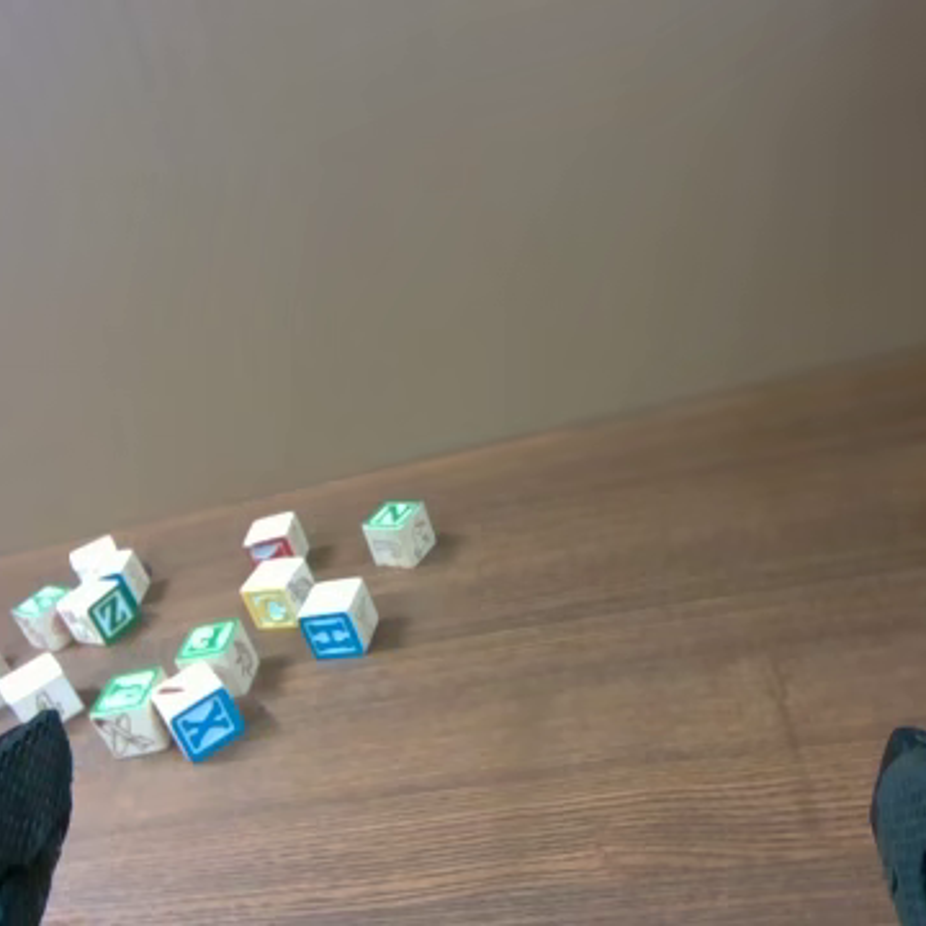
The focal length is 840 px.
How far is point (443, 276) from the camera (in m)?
0.583
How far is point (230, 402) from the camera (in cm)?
63.5
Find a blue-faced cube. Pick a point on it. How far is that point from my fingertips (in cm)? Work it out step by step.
Where the fingertips would meet: pixel (471, 766), depth ≈ 9.5 cm
Blue-faced cube: pixel (340, 616), depth ≈ 43.7 cm
Ahead = object depth − fingertip depth = 43.7 − 9.5 = 34.2 cm
Right of the fingertips ≈ -6.9 cm
Down from the fingertips ≈ 4.7 cm
Straight-line distance = √(ahead² + right² + down²) = √(34.2² + (-6.9)² + 4.7²) = 35.2 cm
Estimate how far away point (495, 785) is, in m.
0.338
